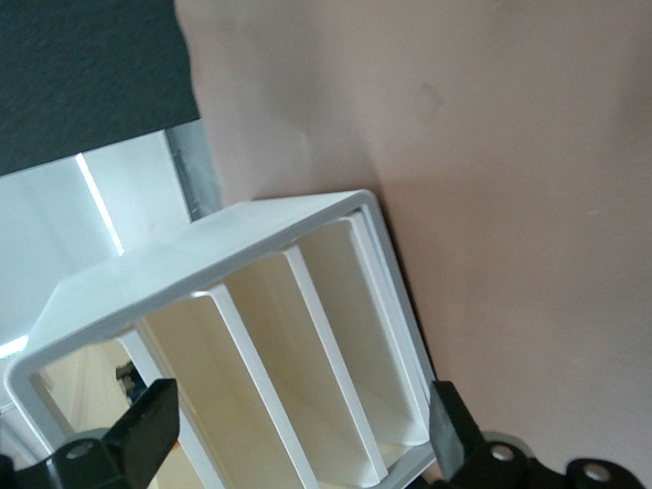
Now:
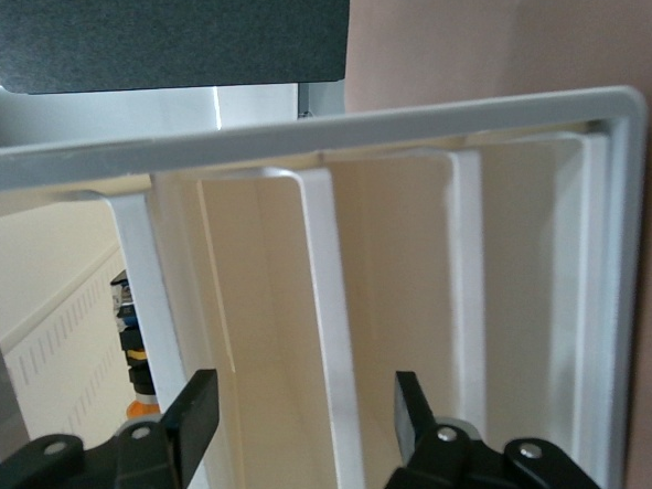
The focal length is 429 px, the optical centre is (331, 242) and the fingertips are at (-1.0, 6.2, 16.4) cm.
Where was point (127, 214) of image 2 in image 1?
[131, 342]
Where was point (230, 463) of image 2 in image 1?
[216, 473]
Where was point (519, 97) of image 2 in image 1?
[310, 210]
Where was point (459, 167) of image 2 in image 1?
[290, 257]
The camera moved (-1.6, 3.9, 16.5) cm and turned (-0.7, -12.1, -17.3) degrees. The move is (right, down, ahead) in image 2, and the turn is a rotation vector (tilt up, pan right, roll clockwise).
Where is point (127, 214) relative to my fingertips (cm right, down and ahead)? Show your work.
Same point in image 1: (131, 342)
Lens distortion: small
Without the rotation = (131, 342) rotated by (0.7, 12.1, 17.3) degrees = (214, 283)
Shift in x = 214 - 127 = 87 px
Pixels from centre = 214 - 331 = -117 px
Depth = (focal length * move right - pixels from centre * move ahead) / shift = (429 * (-1.6) - (-117) * 16.5) / 87 = (-686.4 - (-1930.5)) / 87 = 1244.1 / 87 = 14.3 cm
Right of the camera = (x - centre x) * depth / focal length = (127 - 331) * 14.3 / 429 = -6.8 cm
Down from the camera = (y - centre y) * depth / focal length = (214 - 242) * 14.3 / 429 = -0.9 cm
From the fingertips = (right, down, depth) - fingertips = (-6.8, -0.9, 14.3) - (-1.0, 6.2, 16.4) = (-5.8, -7.1, -2.1) cm
Would closing now pinch that exact spot? no
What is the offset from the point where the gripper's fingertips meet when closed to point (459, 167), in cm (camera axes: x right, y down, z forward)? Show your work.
Same point in image 1: (290, 257)
Lens distortion: small
Without the rotation = (290, 257) rotated by (0.7, 12.1, 17.3) degrees = (378, 253)
Shift in y = 253 - 167 = 86 px
Pixels from centre = 253 - 242 = 11 px
Depth = (focal length * move down - pixels from centre * move ahead) / shift = (429 * 3.9 - 11 * 16.5) / 86 = (1673.1 - 181.5) / 86 = 1491.6 / 86 = 17.3 cm
Right of the camera = (x - centre x) * depth / focal length = (459 - 331) * 17.3 / 429 = 5.2 cm
Down from the camera = (y - centre y) * depth / focal length = (167 - 242) * 17.3 / 429 = -3.0 cm
From the fingertips = (right, down, depth) - fingertips = (5.2, -3.0, 17.3) - (-1.0, 6.2, 16.4) = (6.2, -9.2, 0.9) cm
Would closing now pinch that exact spot? no
